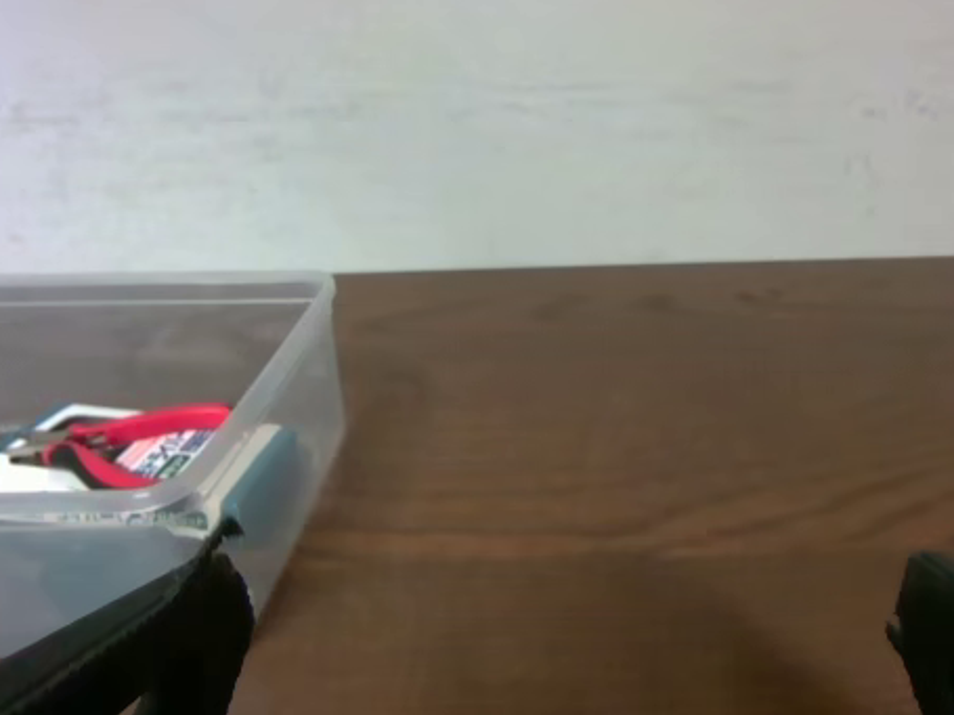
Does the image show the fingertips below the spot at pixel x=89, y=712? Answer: no
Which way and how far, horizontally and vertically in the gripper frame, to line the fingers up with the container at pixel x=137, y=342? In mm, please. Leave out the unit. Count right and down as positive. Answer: [-259, 86]
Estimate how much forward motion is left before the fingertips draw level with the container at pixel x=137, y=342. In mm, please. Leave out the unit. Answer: 299
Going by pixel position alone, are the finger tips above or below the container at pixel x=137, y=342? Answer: below
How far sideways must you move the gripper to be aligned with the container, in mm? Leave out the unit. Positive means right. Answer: -259
